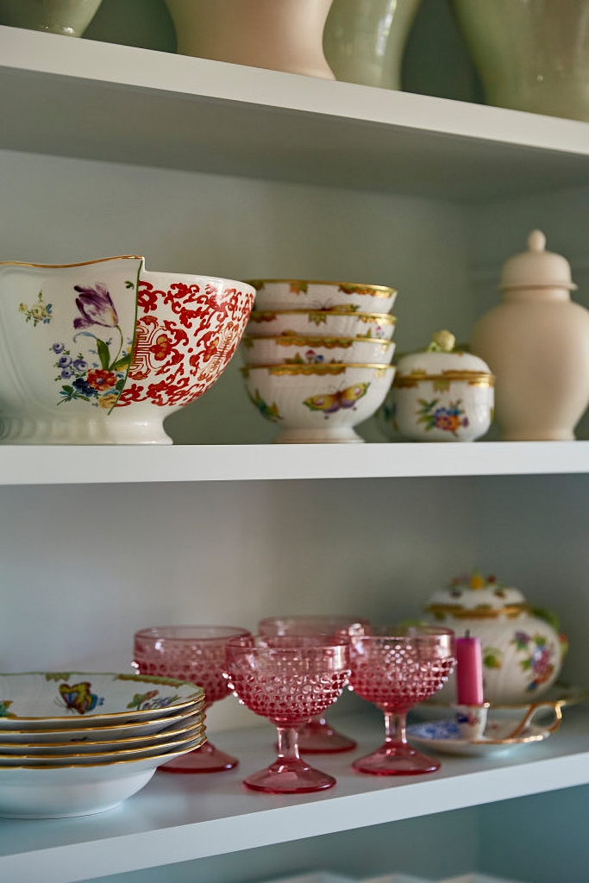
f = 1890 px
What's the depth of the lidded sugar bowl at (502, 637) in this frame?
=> About 183.8 centimetres.
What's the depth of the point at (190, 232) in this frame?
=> About 182.2 centimetres.
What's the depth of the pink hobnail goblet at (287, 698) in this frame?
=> About 158.6 centimetres.
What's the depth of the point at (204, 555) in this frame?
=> About 183.8 centimetres.
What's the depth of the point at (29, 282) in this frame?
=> About 146.4 centimetres.
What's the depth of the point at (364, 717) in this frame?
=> About 191.5 centimetres.
